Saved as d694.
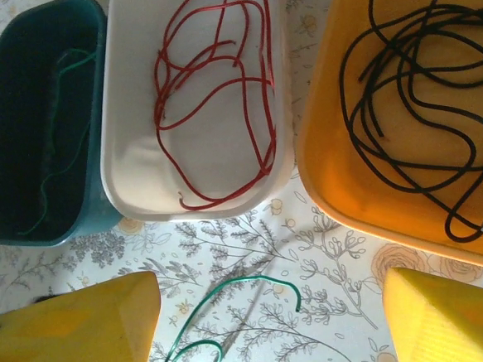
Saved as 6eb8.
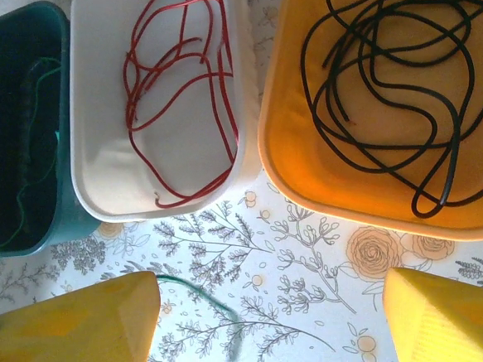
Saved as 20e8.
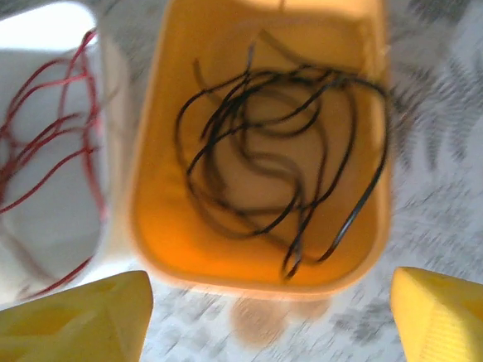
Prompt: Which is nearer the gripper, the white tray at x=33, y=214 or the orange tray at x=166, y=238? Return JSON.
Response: {"value": "orange tray"}

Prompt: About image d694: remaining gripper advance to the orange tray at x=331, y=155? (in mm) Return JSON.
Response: {"value_mm": 153}

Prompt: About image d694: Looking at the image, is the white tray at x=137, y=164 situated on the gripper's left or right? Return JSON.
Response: {"value": "left"}

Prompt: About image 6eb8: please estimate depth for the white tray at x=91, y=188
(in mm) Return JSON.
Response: {"value_mm": 270}

